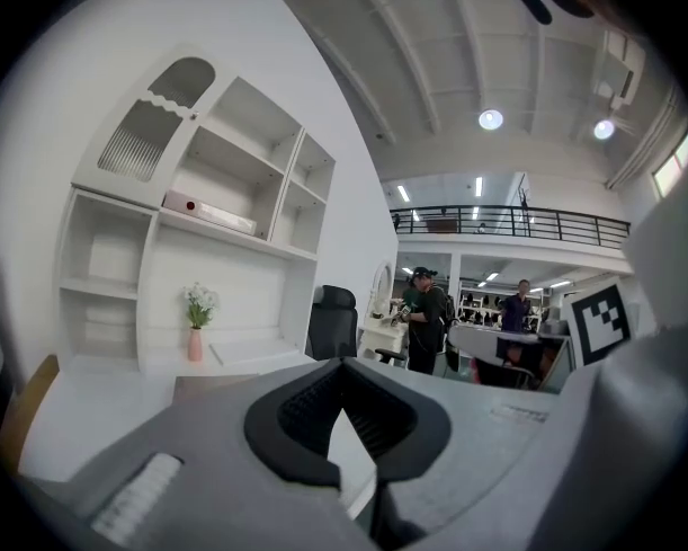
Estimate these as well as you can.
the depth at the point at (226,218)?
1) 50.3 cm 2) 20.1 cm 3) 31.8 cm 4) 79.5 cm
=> 1) 50.3 cm
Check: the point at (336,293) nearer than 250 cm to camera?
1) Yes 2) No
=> 1) Yes
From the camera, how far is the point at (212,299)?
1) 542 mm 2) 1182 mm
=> 1) 542 mm
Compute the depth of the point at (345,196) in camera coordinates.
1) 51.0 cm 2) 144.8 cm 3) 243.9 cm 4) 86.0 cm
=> 2) 144.8 cm
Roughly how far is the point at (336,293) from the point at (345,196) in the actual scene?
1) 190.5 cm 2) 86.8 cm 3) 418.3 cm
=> 2) 86.8 cm
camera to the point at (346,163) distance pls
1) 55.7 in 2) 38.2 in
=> 1) 55.7 in
